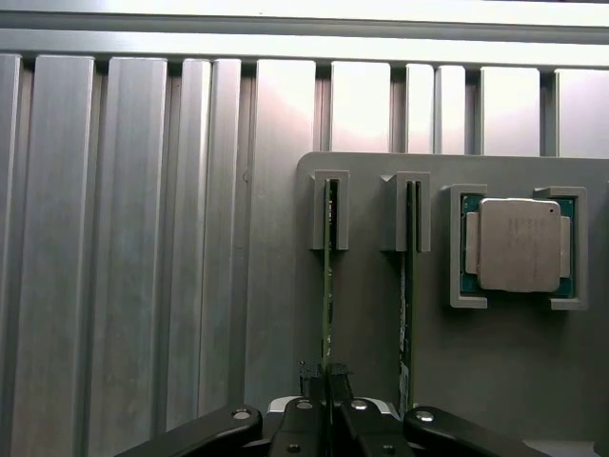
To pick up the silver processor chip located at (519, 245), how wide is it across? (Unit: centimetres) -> Maybe 3.8 centimetres.
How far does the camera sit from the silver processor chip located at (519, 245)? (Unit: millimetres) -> About 171 millimetres.
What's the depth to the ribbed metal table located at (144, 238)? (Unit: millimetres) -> Close to 192 millimetres.
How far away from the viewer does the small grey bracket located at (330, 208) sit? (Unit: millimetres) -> It's roughly 167 millimetres from the lens.
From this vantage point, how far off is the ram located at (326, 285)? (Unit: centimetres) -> 17.2 centimetres from the camera.
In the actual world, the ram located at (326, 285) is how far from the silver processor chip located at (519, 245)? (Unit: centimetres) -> Close to 9.0 centimetres.
